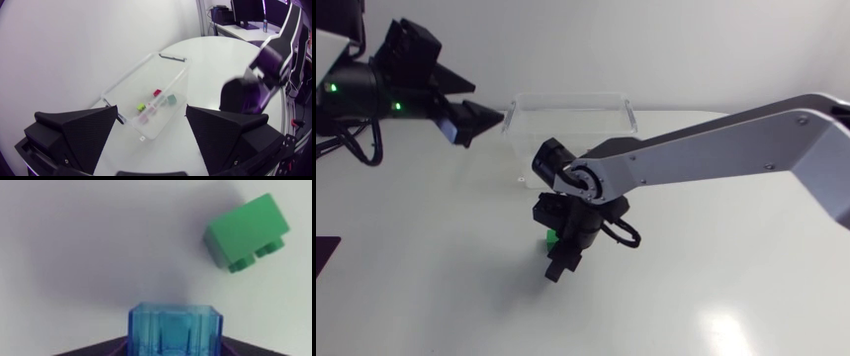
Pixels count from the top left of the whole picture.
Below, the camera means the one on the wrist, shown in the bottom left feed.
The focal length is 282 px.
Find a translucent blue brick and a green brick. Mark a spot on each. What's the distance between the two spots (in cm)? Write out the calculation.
Translucent blue brick: at (177, 338), depth ≈ 9.0 cm
Green brick: at (249, 232), depth ≈ 11.3 cm
Gap in the image plane ≈ 4.8 cm
Depth gap = 11.3 - 9.0 = 2.3 cm
Distance = √(gap in the image plane² + depth gap²) = √(4.8² + 2.3²) = 5.3 cm
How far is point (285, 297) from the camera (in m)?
0.142
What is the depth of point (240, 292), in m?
0.143
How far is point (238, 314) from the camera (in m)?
0.142
